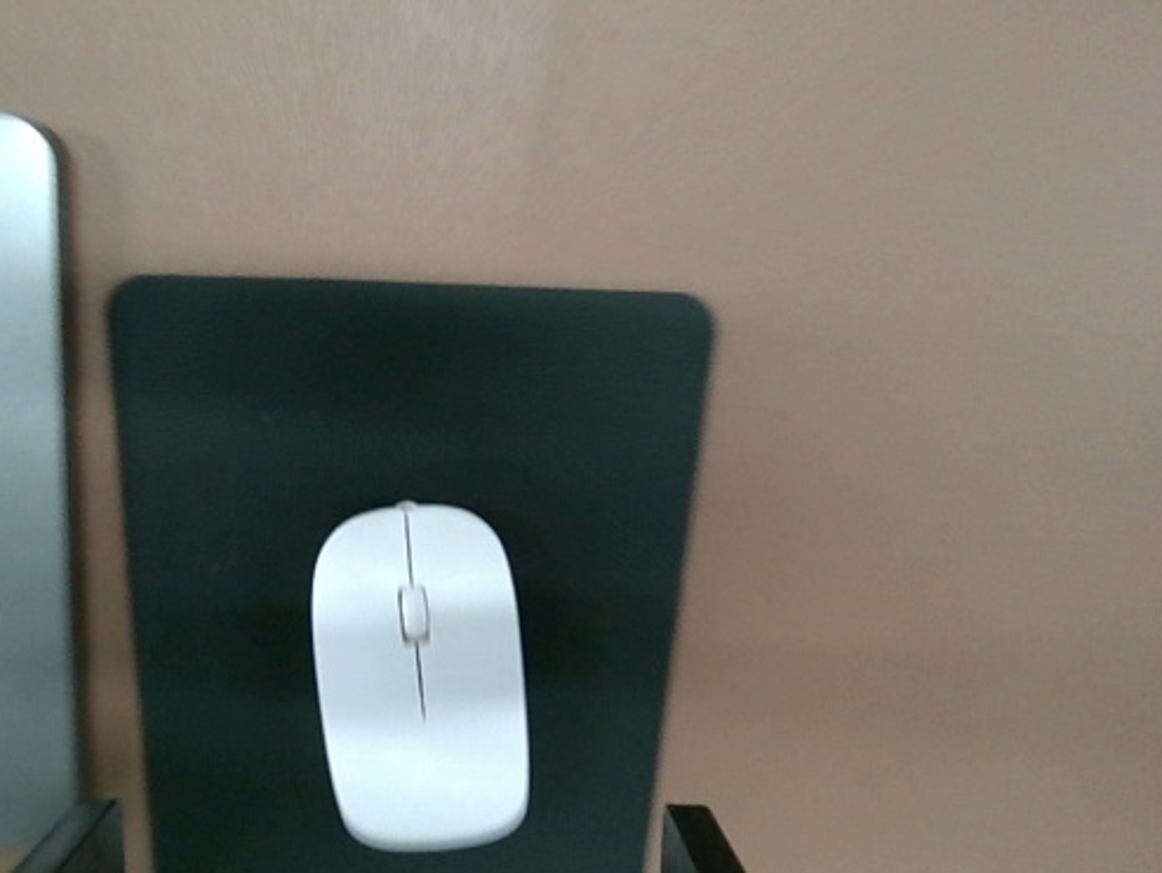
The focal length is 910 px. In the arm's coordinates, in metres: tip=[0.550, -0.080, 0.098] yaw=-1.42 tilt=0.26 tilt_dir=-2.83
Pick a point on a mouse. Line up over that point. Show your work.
Mouse: pixel (417, 674)
Spot straight below the gripper: (399, 607)
Error right in the image ~ 0.004 m
Error up in the image ~ -0.018 m
Image right, in the arm's axes = (cos(yaw), sin(yaw)) = (cos(-1.42), sin(-1.42)) = (0.150, -0.989)
Image up, in the arm's axes = (-sin(yaw), cos(yaw)) = (0.989, 0.150)
Move = error right * image right + error up * image up = 0.004 * (0.150, -0.989) + (-0.018) * (0.989, 0.150) = (-0.017, -0.007) m
Goal = tip + move = (0.550, -0.080) + (-0.017, -0.007) = (0.533, -0.087) m
Length of the move = sqrt((-0.017)**2 + (-0.007)**2) = 0.018 m
Already lined up (within 0.02 m)? 0.018 < 0.02, so yes
